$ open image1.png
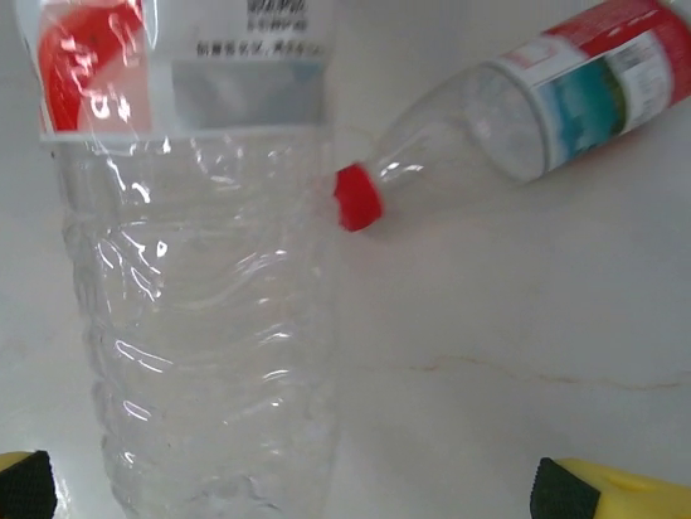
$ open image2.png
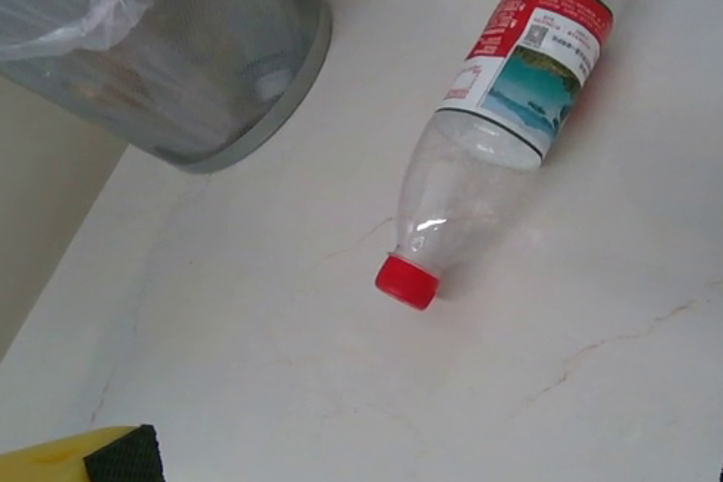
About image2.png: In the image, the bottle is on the right.
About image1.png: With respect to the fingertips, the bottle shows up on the right side of the frame.
